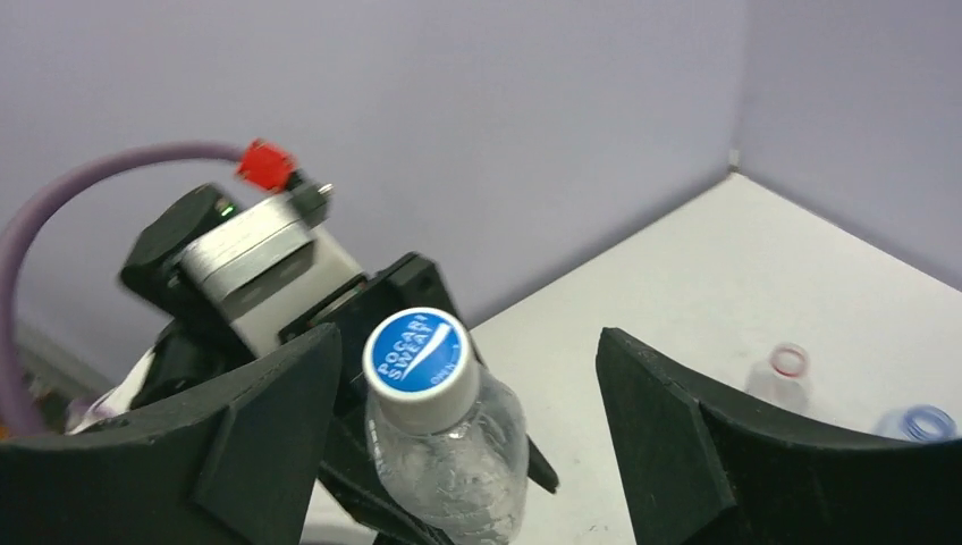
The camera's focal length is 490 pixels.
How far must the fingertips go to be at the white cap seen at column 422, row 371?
26mm
